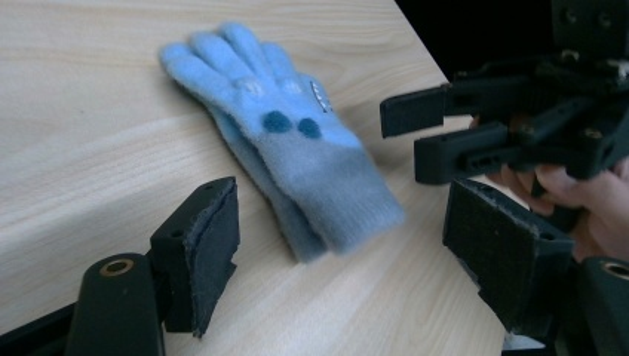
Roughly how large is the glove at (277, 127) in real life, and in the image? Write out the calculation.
True size ≈ 12.4 cm
Edge pixels: (210, 31), (358, 243)
Apparent size = √((358 − 210)² + (243 − 31)²) = 259 px
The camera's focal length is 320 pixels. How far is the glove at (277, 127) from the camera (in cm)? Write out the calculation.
Distance = focal length × true size / apparent size = 320 × 12.4 / 259 = 15.3 cm
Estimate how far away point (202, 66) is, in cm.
14.3
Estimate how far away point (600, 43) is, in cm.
16.5
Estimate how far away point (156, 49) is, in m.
0.148
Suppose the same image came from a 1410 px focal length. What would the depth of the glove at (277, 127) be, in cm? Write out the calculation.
Distance = focal length × true size / apparent size = 1410 × 12.4 / 259 = 67.5 cm
